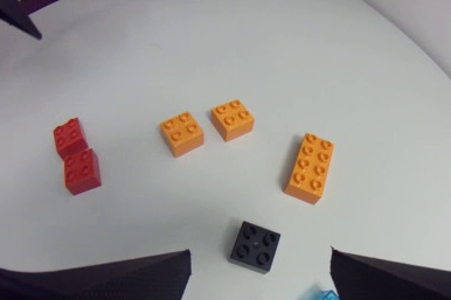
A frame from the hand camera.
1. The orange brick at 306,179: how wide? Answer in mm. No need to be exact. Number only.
29
